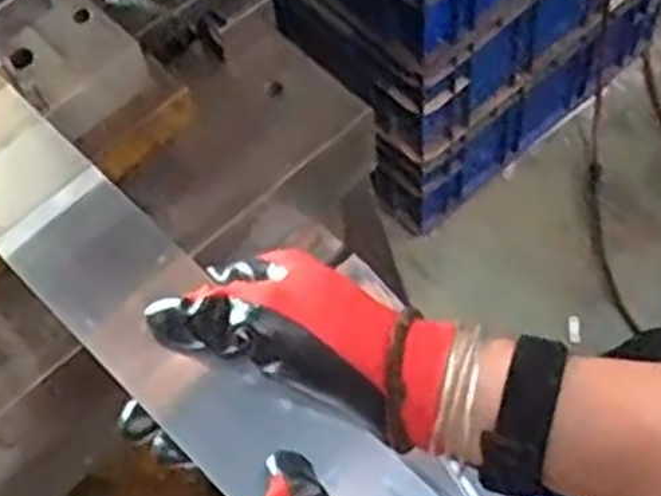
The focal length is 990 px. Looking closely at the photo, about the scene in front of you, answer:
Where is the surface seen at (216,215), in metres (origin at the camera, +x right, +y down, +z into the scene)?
(-0.062, -0.018, 0.546)

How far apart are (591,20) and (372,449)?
94.3 cm

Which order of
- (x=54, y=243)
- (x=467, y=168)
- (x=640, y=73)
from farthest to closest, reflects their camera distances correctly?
(x=640, y=73) → (x=467, y=168) → (x=54, y=243)

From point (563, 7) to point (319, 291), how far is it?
83.4 centimetres

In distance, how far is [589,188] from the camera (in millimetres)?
1306

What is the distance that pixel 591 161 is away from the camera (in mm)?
1323

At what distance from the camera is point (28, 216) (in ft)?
1.567

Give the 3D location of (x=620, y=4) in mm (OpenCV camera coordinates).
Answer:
(371, -312, 1256)

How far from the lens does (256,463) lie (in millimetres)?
413

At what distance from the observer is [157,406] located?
0.429 meters

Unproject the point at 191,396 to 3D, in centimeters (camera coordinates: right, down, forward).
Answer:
(-6.1, 6.5, 43.0)

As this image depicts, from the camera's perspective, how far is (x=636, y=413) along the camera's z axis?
14.63 inches

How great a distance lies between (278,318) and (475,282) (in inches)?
34.62

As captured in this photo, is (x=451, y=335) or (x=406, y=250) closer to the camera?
(x=451, y=335)

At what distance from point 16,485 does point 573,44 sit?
0.903 meters

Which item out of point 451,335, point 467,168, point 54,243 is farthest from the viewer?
point 467,168

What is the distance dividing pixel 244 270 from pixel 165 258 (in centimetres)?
3.9

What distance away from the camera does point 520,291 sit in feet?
4.081

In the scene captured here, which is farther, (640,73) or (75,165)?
(640,73)

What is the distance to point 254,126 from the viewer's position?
1.942 ft

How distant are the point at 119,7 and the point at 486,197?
80.5 cm

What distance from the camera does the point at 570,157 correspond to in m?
1.322

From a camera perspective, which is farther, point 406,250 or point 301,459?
point 406,250
